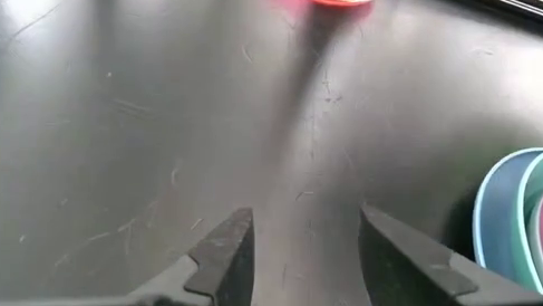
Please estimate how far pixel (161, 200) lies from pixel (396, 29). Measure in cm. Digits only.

32.8

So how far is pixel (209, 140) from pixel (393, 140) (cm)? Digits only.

14.5

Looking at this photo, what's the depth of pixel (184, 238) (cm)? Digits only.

19.7

